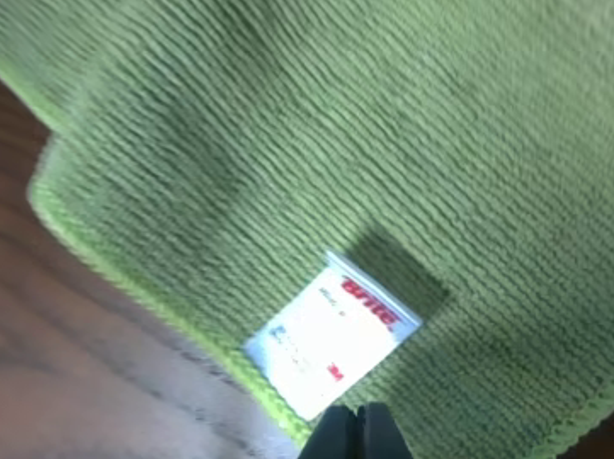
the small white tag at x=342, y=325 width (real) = 0.020 metres
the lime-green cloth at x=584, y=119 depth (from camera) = 0.096 metres
